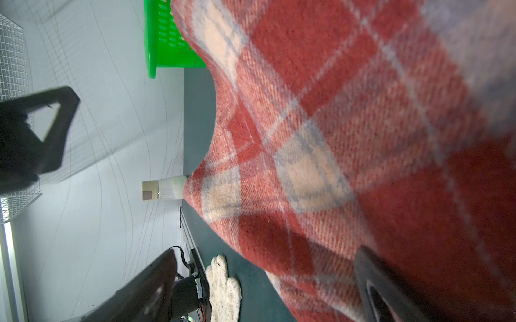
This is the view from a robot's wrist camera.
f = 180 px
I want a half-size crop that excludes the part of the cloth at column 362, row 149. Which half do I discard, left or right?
right
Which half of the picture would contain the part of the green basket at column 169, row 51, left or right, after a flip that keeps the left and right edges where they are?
left
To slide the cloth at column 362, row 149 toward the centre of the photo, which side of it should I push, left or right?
right
